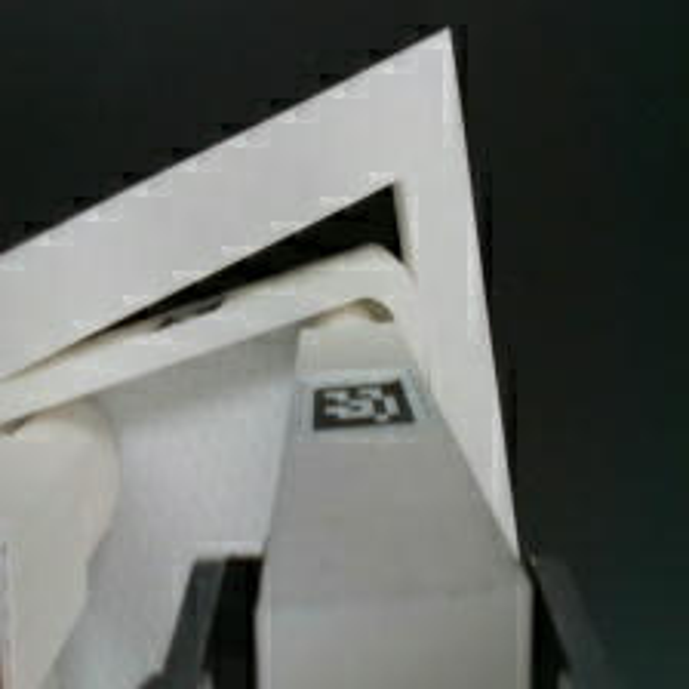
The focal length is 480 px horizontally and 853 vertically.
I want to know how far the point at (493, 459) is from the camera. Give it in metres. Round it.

0.16 m

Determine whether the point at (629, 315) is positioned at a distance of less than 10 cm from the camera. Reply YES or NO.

NO

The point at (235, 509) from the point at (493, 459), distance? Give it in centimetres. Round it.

10 cm

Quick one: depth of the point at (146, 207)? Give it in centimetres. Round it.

15 cm

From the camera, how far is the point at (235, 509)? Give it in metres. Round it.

0.19 m

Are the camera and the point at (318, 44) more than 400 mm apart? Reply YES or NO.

NO

